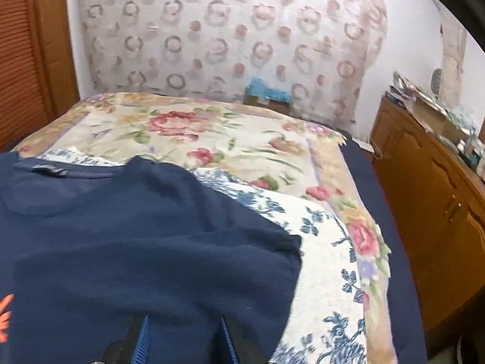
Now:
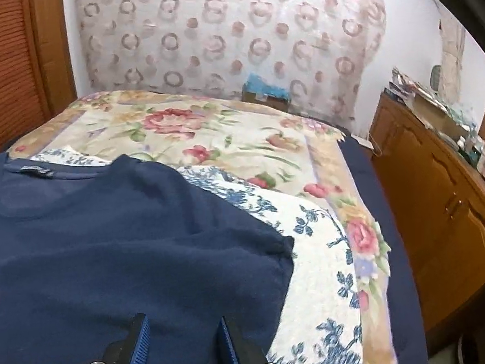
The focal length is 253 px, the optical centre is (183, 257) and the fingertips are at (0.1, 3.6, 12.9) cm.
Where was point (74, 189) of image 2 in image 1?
[89, 189]
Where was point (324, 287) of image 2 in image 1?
[330, 284]
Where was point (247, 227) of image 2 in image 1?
[257, 227]
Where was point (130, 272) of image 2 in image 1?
[146, 268]
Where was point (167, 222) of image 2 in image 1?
[182, 221]
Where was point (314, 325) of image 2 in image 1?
[321, 317]
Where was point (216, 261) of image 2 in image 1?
[228, 256]
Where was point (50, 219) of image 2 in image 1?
[65, 217]
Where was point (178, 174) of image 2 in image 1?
[191, 175]
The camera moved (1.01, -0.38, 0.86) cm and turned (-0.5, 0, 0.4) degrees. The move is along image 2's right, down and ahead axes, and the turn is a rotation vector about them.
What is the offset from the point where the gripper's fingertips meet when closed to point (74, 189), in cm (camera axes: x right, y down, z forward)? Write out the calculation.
In image 1: (89, 189)
Lens distortion: too large to triangulate
Estimated depth ≈ 20.5 cm
Right of the camera ≈ -9.7 cm
Down from the camera ≈ -6.0 cm
From the fingertips = (right, down, depth) − fingertips = (-9.7, -6.0, 20.5) − (0.1, 3.6, 12.9) = (-9.8, -9.6, 7.6) cm
Between the fingers? no
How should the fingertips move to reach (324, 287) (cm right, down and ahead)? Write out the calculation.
In image 1: (330, 284)
Lens distortion: too large to triangulate
Estimated depth ≈ 15.1 cm
Right of the camera ≈ 9.6 cm
Down from the camera ≈ 2.1 cm
From the fingertips = (right, down, depth) − fingertips = (9.6, 2.1, 15.1) − (0.1, 3.6, 12.9) = (9.5, -1.5, 2.2) cm
Between the fingers? no
